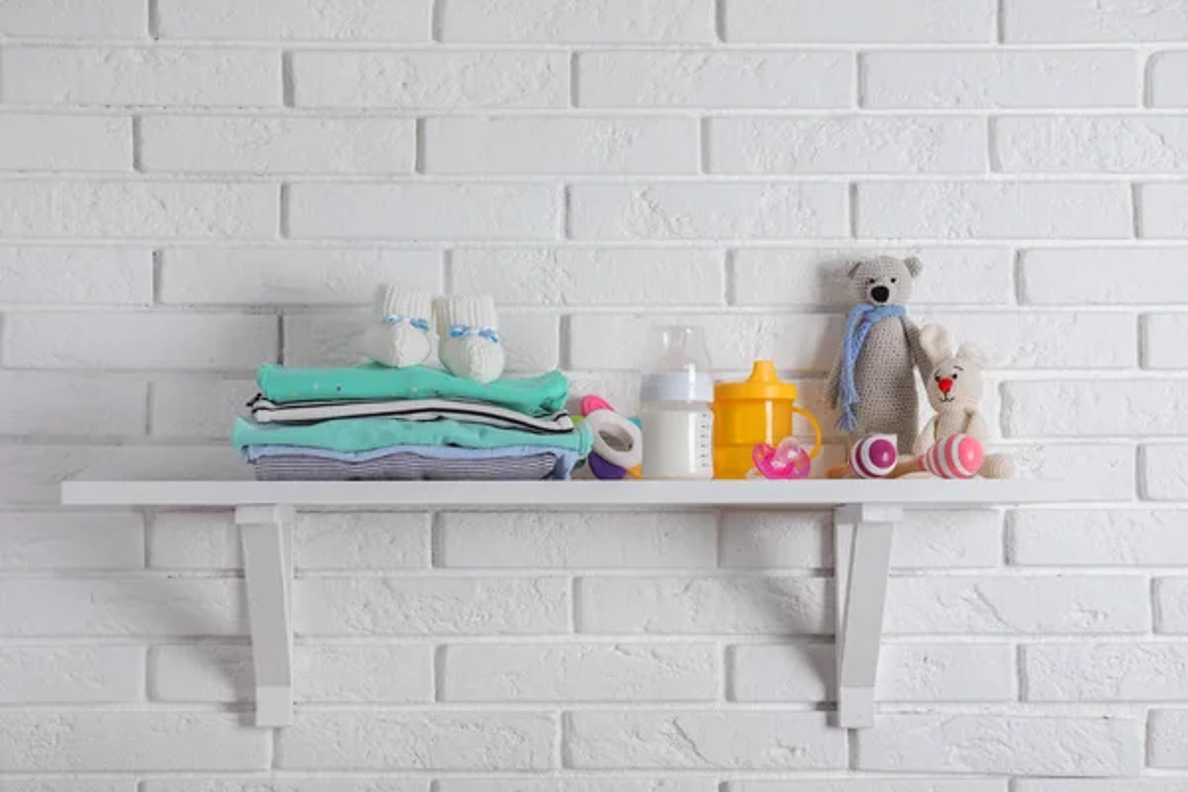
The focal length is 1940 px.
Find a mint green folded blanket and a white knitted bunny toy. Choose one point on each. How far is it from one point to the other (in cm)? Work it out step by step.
Mint green folded blanket: at (402, 434), depth: about 191.5 cm
White knitted bunny toy: at (957, 398), depth: about 202.5 cm
Offset in the image plane: about 57.0 cm
Depth offset = 202.5 - 191.5 = 11.0 cm
Distance = sqrt(offset in the image plane^2 + depth offset^2) = sqrt(57.0^2 + 11.0^2) = 58.1 cm
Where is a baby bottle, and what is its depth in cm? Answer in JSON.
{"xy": [678, 406], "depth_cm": 196.4}
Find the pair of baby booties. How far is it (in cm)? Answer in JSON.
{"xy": [452, 329], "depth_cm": 199.5}
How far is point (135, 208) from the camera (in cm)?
212.7
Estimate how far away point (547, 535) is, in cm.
212.4
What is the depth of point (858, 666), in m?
2.079
